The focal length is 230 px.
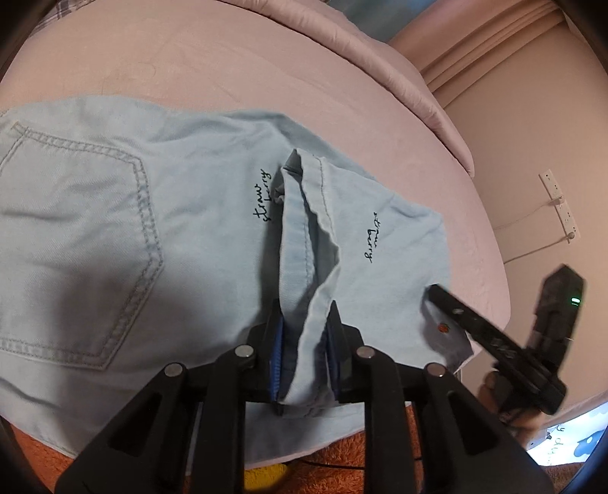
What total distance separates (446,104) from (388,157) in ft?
5.355

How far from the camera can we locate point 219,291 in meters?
0.102

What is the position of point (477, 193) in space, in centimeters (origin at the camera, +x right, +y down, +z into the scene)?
(69.0, -22.0, 73.3)

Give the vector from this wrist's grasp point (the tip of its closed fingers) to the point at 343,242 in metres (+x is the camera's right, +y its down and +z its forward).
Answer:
(0.025, -0.039, 0.021)

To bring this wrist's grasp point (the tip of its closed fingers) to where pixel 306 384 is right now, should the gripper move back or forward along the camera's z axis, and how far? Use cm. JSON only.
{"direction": "back", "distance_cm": 4.0}

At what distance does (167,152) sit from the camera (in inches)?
4.18

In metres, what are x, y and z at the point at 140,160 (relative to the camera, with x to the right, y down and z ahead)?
(-0.088, -0.047, 0.094)

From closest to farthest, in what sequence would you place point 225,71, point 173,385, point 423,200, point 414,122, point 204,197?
point 173,385, point 204,197, point 225,71, point 423,200, point 414,122

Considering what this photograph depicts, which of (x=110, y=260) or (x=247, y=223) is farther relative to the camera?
(x=247, y=223)

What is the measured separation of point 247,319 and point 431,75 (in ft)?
5.746

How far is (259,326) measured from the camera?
3.81 inches

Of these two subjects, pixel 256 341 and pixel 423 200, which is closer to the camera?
pixel 256 341

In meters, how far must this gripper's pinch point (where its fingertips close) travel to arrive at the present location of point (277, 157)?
0.097

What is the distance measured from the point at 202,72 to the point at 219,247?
17.9 centimetres

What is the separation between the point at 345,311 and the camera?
139 millimetres

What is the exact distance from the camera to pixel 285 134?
0.151 m

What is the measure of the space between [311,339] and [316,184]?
0.089 meters

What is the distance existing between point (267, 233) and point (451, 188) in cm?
50.3

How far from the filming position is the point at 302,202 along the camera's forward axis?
0.429 ft

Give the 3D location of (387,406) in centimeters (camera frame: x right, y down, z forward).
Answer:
(2.2, 4.3, 5.0)

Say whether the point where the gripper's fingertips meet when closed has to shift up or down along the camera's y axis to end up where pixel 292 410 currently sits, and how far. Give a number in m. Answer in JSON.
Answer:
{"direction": "down", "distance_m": 0.046}

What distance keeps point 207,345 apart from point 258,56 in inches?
12.79

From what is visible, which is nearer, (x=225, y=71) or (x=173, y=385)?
(x=173, y=385)

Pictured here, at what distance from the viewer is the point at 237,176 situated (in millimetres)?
127

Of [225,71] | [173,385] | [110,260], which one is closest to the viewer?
[173,385]

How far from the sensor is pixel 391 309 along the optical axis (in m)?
0.163

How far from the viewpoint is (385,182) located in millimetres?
248
